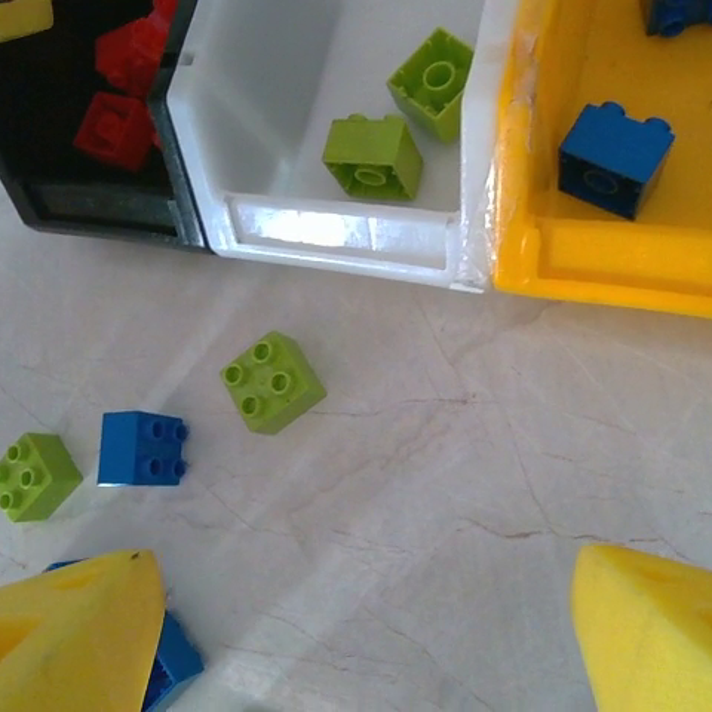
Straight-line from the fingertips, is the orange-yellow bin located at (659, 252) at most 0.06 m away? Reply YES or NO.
NO
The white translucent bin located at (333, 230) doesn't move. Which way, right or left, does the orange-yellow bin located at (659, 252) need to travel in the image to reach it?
Left
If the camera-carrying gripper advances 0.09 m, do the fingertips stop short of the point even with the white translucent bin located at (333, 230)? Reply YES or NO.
YES
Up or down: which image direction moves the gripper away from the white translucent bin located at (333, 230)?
Down
